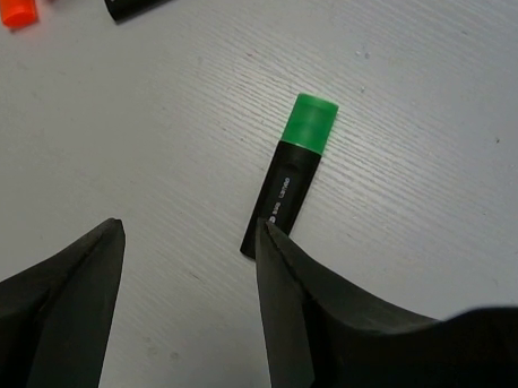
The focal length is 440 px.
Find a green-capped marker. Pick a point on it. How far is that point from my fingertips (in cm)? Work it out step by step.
Where the fingertips would meet: at (188, 231), depth ~ 14.9 cm
Green-capped marker: at (301, 147), depth ~ 26.3 cm
Forward = object depth - fingertip depth = 26.3 - 14.9 = 11.4 cm
Right of the fingertips ~ 6.2 cm
Down from the fingertips ~ -3.7 cm
Total distance = sqrt(forward**2 + right**2 + down**2) = sqrt(11.4**2 + 6.2**2 + (-3.7)**2) = 13.5 cm
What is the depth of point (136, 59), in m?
0.311
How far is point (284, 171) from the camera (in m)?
0.266
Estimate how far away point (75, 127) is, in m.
0.315
